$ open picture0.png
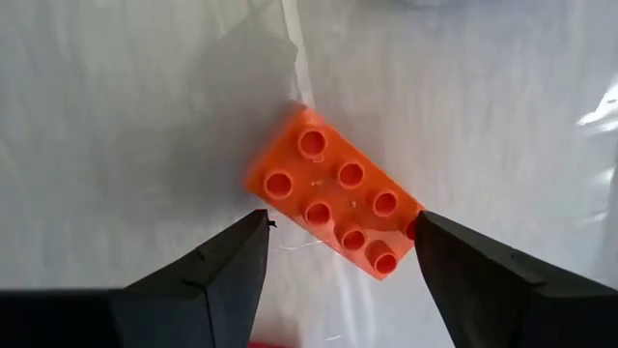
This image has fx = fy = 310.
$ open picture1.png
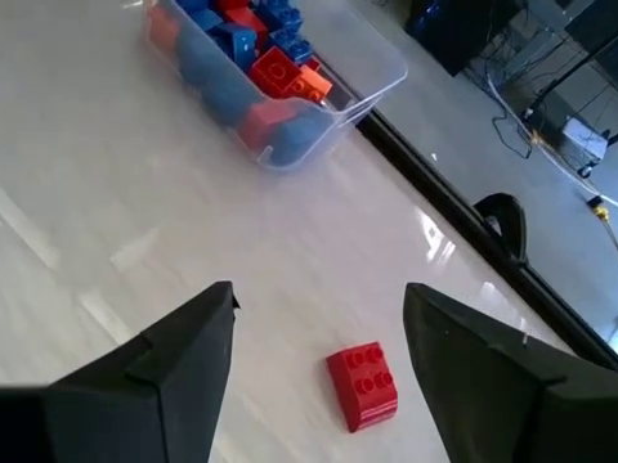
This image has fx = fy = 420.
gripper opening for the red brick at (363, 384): 38 mm
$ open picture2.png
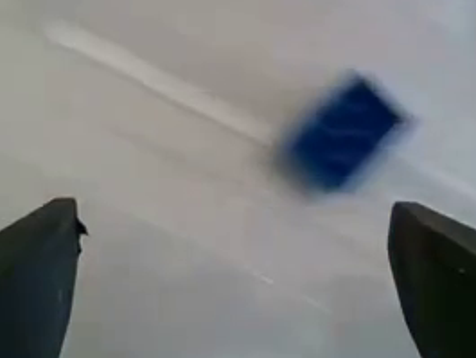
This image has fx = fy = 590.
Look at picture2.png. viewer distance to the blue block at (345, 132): 252 mm
